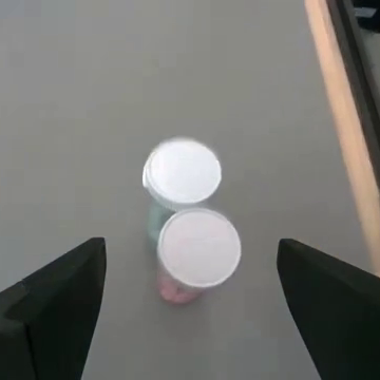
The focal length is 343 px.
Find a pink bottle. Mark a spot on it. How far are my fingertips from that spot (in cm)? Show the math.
Where the fingertips would meet: pixel (194, 253), depth ≈ 11.0 cm
Pink bottle: pixel (197, 254), depth ≈ 10.5 cm
Forward = object depth − fingertip depth = 10.5 − 11.0 = -0.5 cm
Right of the fingertips ≈ 0.1 cm
Down from the fingertips ≈ 0.0 cm
Straight-line distance = √(forward² + right² + down²) = √((-0.5)² + 0.1² + 0.0²) = 0.5 cm
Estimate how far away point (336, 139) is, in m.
0.205
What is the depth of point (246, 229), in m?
0.176
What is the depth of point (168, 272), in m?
0.103
